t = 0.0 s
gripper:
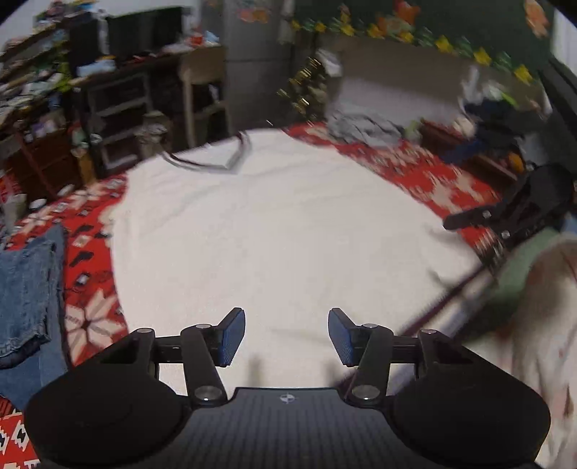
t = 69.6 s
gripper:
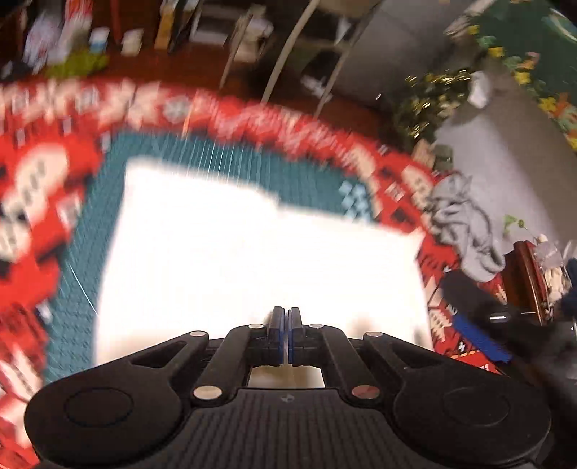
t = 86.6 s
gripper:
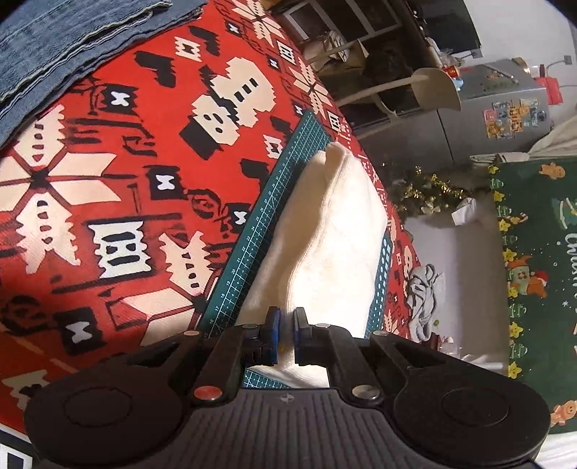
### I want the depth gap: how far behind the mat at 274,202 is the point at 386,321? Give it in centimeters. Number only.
19.2

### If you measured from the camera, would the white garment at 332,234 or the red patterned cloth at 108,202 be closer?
red patterned cloth

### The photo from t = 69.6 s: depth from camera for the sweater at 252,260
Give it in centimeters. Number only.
21.1

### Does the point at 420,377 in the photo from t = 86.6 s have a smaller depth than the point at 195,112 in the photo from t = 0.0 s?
Yes

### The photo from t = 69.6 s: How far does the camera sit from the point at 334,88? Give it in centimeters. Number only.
138.6

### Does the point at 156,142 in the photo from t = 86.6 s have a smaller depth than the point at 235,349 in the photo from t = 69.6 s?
No

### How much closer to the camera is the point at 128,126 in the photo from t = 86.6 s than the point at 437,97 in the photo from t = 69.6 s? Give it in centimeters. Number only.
95.3

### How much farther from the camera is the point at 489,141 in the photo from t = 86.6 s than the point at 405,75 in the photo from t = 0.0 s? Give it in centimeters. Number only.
20.5

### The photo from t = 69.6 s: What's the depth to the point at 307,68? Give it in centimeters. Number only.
133.1

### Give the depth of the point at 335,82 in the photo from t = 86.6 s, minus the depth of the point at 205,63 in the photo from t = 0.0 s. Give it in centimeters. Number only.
29.3

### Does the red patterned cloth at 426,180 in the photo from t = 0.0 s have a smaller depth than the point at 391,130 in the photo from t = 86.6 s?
Yes

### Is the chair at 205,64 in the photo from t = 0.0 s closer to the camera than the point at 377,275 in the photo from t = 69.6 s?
No

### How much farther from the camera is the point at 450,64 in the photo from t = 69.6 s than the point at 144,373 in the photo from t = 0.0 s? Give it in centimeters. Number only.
97.0

